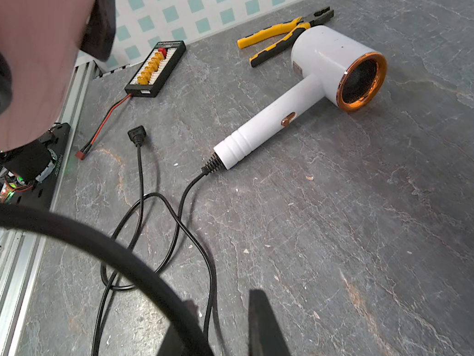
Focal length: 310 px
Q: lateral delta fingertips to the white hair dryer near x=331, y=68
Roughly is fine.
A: 5 inches to the right
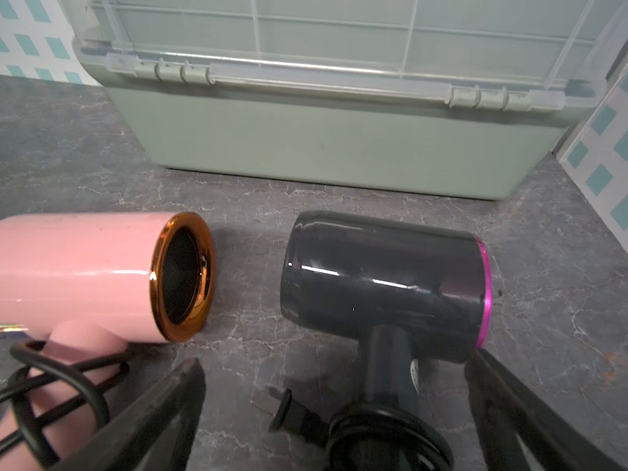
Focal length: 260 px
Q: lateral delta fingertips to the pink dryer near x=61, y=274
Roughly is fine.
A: 6 inches to the left
